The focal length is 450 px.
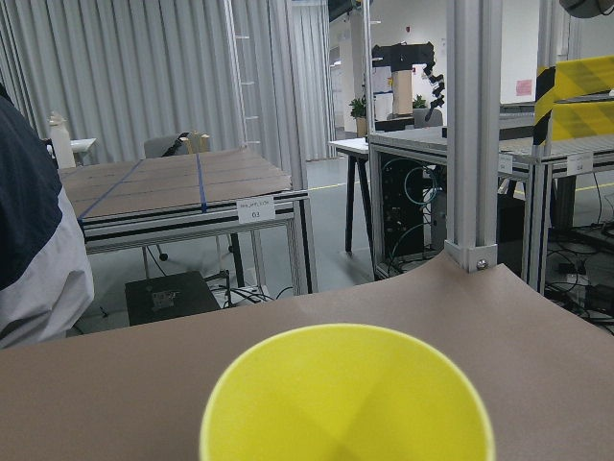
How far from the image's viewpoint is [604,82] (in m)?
1.148

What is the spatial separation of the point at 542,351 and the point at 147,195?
98.2cm

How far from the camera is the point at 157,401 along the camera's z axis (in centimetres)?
26.9

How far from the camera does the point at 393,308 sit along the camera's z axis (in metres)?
0.347

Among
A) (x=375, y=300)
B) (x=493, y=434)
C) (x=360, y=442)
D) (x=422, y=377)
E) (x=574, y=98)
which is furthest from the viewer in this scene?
(x=574, y=98)

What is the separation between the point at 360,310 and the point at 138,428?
178 millimetres

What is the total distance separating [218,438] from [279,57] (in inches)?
34.49

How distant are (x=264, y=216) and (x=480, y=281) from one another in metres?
0.654

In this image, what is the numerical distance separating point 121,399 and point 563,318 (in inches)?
11.82

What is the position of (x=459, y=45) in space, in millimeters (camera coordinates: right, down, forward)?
(116, -142, 338)

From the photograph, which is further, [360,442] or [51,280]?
[51,280]

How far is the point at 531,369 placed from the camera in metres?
0.262

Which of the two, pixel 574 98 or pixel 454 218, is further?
pixel 574 98

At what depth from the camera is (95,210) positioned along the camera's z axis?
954 millimetres

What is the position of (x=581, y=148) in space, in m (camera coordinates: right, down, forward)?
(0.725, -0.221, 1.171)

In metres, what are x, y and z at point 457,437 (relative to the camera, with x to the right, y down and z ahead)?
(0.051, 0.069, 0.151)

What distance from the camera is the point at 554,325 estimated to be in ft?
0.999

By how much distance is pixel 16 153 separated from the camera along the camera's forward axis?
0.493m

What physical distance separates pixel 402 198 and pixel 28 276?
2067 millimetres

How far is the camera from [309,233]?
40.07 inches

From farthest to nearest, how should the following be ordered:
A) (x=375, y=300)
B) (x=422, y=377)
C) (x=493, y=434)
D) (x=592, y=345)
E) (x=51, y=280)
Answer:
(x=51, y=280) > (x=375, y=300) > (x=592, y=345) > (x=493, y=434) > (x=422, y=377)

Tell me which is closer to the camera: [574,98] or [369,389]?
[369,389]

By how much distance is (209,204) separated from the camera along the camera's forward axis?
0.942 m
